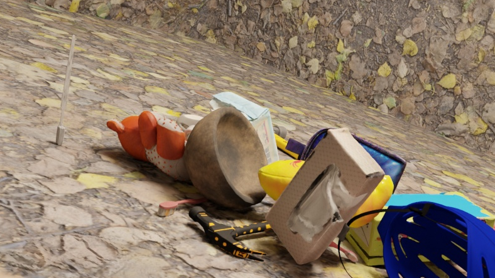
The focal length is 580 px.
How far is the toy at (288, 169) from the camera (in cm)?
87.9
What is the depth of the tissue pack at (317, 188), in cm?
76.4
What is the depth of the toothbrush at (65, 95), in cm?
91.4
